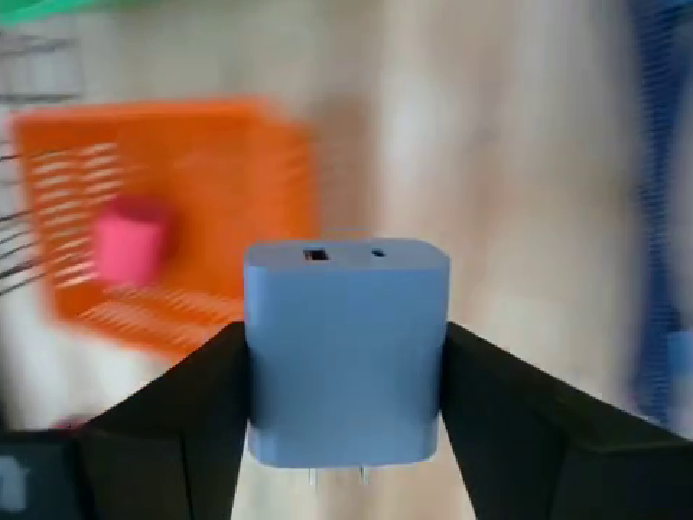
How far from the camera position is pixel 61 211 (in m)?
0.226

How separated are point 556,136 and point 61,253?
0.232 m

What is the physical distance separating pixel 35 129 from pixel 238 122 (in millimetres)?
97

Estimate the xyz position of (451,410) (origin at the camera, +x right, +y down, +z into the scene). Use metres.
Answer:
(0.021, 0.031, 0.098)

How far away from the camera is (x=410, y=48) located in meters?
0.184

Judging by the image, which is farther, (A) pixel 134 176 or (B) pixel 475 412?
(A) pixel 134 176

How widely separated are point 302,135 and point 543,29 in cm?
10.0

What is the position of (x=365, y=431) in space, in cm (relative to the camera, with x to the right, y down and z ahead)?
(0.4, 3.4, 9.4)

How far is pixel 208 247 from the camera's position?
9.81 inches

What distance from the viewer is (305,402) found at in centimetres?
9.2

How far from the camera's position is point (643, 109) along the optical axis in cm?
15.4

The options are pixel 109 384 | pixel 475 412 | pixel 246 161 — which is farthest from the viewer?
pixel 109 384

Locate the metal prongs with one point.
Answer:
(364, 474)

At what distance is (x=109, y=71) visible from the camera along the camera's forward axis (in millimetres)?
244

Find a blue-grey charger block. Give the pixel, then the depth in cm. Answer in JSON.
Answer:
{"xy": [344, 347], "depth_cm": 9.1}

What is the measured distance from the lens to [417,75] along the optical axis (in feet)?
0.611

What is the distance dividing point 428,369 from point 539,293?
11.7 centimetres

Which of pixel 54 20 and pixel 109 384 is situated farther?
pixel 109 384

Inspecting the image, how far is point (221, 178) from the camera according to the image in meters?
0.232
